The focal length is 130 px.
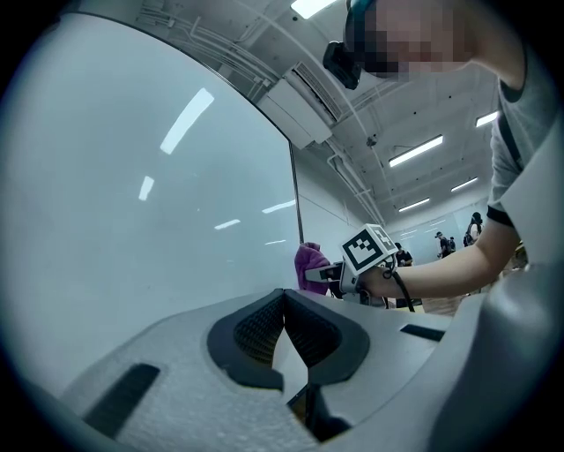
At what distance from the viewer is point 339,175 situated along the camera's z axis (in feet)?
7.263

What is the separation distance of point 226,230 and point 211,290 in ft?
0.313

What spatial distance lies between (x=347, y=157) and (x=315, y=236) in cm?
168.0

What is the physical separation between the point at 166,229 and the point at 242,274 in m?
0.136

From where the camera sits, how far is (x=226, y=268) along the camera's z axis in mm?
195

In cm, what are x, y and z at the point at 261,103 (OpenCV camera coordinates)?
(-22.3, -136.7, 122.6)

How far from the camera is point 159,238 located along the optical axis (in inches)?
5.20

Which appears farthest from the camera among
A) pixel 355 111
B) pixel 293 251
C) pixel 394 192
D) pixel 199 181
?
pixel 394 192

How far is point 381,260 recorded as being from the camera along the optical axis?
0.174m

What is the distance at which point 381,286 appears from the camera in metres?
0.186

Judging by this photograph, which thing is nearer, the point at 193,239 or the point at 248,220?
the point at 193,239

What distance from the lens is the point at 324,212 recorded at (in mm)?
2136

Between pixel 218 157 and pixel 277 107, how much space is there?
1.589 metres

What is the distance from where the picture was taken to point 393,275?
17.2 centimetres

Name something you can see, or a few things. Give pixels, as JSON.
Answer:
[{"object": "grey short sleeve", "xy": [520, 141]}]

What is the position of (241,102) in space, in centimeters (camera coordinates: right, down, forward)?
(-13.2, -39.9, 34.6)

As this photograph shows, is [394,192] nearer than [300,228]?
No

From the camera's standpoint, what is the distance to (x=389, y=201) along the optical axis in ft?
14.248
